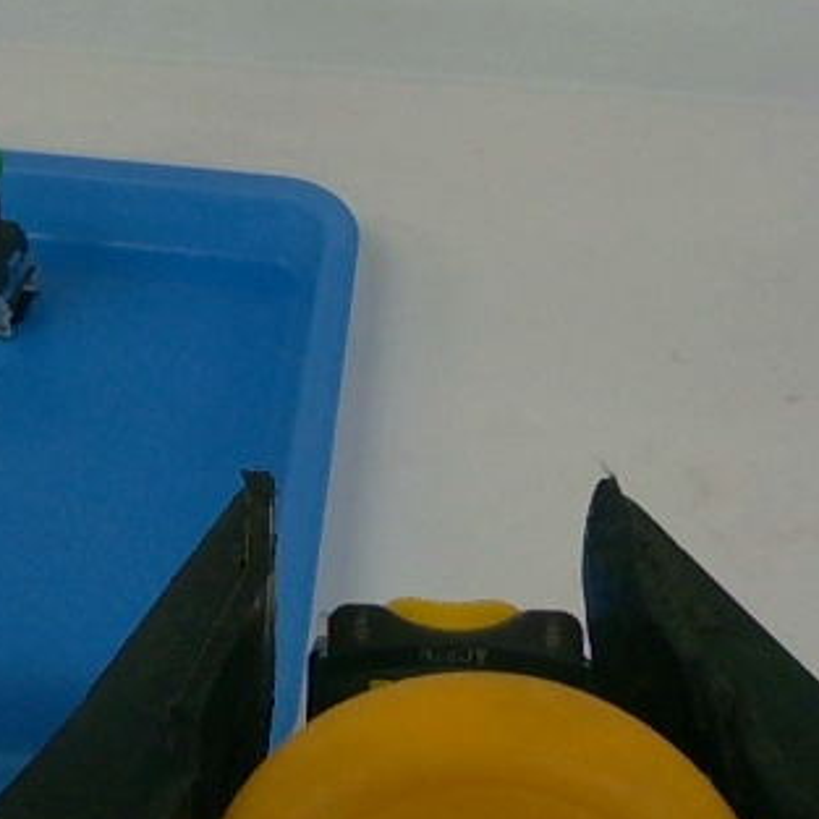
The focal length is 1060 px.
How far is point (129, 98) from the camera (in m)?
0.557
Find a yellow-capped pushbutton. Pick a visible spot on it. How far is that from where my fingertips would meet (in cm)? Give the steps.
Where the fingertips would meet: pixel (432, 517), depth ≈ 10.1 cm
Yellow-capped pushbutton: pixel (459, 778), depth ≈ 6.5 cm
Forward = object depth - fingertip depth = 6.5 - 10.1 = -3.6 cm
Right of the fingertips ≈ -0.2 cm
Down from the fingertips ≈ 0.8 cm
Distance = √(forward² + right² + down²) = √((-3.6)² + (-0.2)² + 0.8²) = 3.7 cm
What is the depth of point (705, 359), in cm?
43.5
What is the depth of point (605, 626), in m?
0.091
